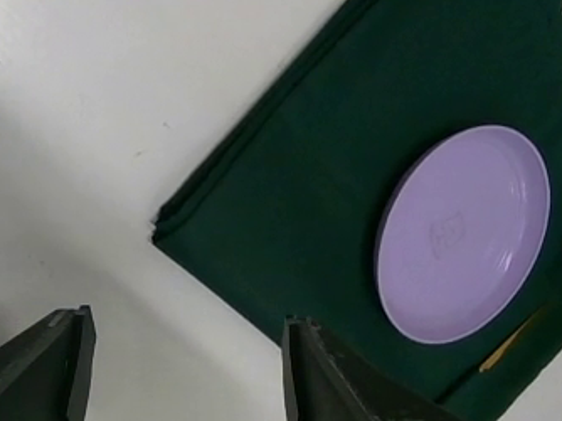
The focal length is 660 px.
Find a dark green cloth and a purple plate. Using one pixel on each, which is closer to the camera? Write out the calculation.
Dark green cloth: at (451, 41), depth ~ 52.1 cm
Purple plate: at (463, 231), depth ~ 59.9 cm
Compare the depths: 52.1 < 59.9
Closer to the camera: dark green cloth
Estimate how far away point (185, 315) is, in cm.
50.7
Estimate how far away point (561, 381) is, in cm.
77.1
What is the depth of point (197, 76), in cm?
44.5
